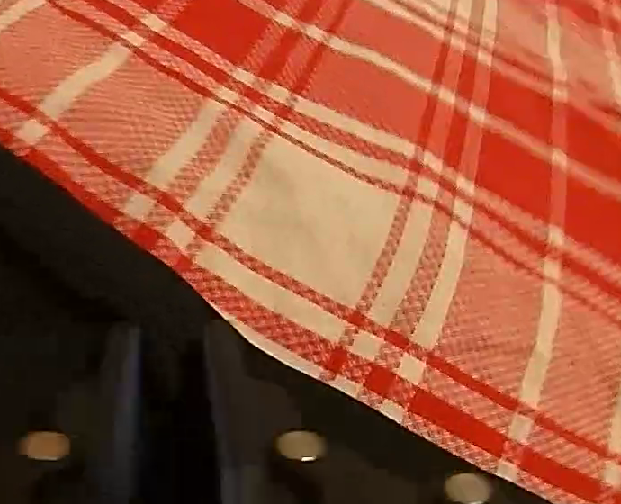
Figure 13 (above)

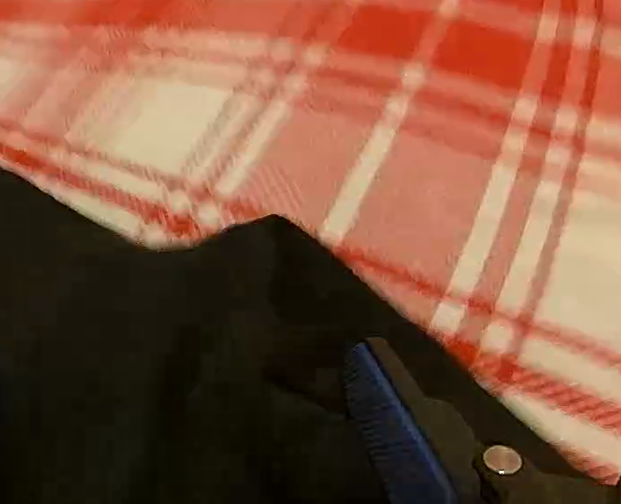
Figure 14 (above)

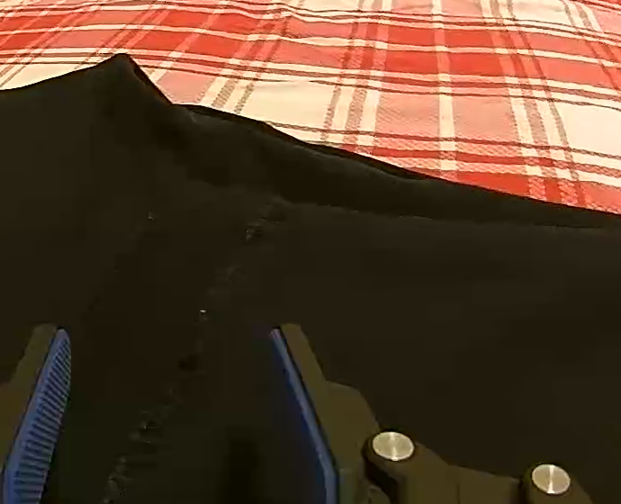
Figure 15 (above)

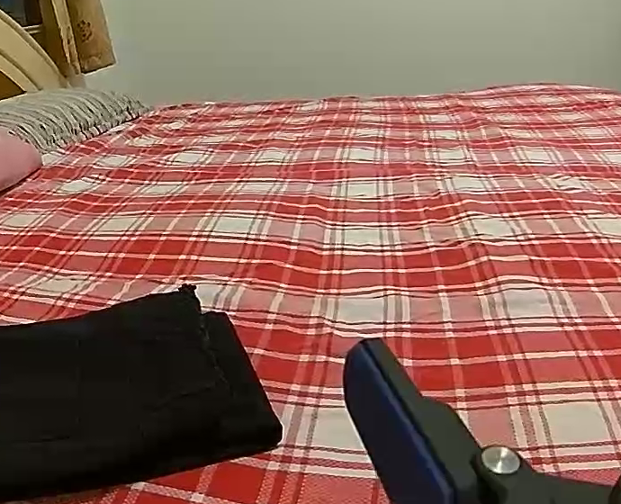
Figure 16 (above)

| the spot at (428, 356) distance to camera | 17.9 inches |
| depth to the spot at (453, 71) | 87.3 inches |
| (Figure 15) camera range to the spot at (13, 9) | 17.0 inches |
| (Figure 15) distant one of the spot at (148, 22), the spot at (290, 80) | the spot at (148, 22) |
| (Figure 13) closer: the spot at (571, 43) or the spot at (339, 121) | the spot at (339, 121) |
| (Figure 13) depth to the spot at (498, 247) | 6.8 inches |
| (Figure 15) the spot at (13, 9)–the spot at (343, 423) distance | 20.1 inches |
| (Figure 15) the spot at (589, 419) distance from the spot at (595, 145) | 5.9 inches |
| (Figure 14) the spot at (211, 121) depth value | 7.7 inches |
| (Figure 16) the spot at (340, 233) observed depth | 27.3 inches |
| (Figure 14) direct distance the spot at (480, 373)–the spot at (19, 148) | 8.5 inches |
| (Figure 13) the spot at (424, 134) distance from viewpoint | 7.4 inches |
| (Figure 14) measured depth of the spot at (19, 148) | 9.0 inches |
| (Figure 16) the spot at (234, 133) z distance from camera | 47.3 inches |
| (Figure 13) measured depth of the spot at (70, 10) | 6.6 inches |
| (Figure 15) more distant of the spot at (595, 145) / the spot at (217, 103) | the spot at (217, 103) |
